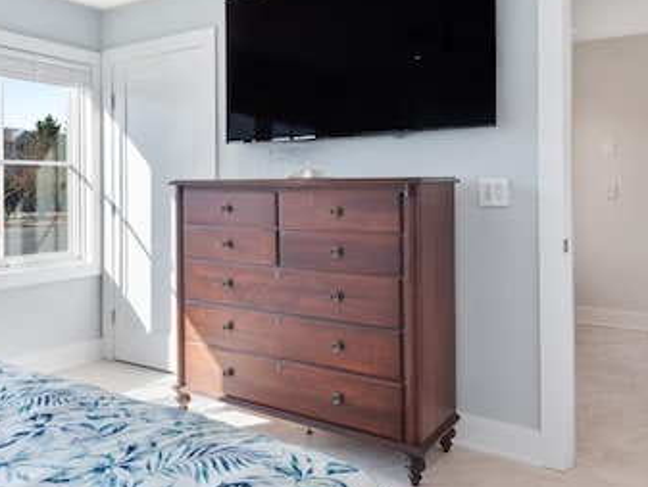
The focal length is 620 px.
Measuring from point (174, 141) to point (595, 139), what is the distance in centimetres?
360

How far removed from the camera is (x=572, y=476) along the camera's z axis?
110 inches

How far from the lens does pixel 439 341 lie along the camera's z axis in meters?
2.83

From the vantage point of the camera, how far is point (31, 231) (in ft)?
12.5

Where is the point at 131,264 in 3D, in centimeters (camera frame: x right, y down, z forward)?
(-130, 14, 401)

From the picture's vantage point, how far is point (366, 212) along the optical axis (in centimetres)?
258

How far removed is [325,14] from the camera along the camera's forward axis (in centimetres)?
312

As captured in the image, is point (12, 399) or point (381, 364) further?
point (381, 364)

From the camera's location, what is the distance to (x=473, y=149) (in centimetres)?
294

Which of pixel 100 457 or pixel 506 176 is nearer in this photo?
pixel 100 457

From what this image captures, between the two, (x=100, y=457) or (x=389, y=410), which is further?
(x=389, y=410)

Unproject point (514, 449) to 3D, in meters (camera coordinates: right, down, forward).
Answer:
(0.80, 0.89, 2.95)

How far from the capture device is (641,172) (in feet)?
17.7

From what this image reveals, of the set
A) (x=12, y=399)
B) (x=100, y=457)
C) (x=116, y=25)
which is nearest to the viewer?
(x=100, y=457)

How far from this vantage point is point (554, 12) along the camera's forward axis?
8.96 ft

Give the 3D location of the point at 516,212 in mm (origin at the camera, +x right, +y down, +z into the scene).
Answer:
(819, -144, 2878)

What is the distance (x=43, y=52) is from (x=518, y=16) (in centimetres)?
272

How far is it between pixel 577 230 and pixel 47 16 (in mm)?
4559

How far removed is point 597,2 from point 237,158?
2.86 metres

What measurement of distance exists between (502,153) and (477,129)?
15 cm

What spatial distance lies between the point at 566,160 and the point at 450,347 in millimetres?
952

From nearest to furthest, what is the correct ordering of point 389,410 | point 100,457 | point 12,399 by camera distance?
point 100,457 → point 12,399 → point 389,410

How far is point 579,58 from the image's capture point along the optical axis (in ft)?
18.1
